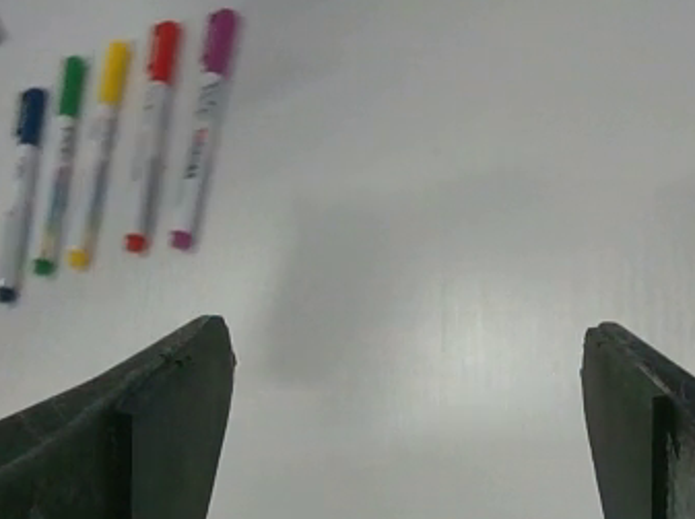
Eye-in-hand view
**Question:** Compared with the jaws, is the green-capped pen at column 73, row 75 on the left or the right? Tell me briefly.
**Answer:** Should be left.

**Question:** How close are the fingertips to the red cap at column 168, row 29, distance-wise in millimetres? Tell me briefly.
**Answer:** My estimate: 385 millimeters.

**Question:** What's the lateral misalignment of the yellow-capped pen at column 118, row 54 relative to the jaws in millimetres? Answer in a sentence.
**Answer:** It's 192 millimeters to the left.

